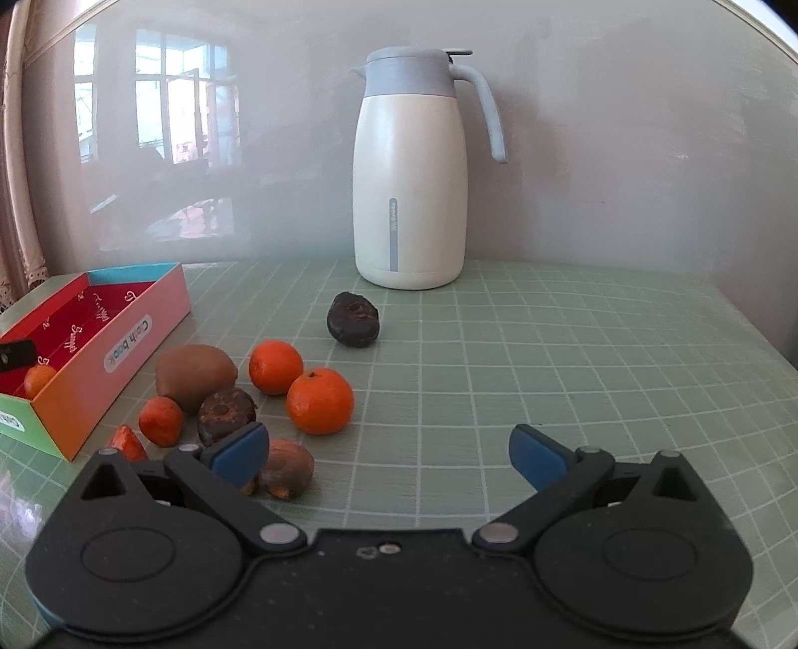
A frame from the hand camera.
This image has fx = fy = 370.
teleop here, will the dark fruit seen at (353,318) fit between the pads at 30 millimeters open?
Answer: No
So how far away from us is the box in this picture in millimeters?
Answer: 254
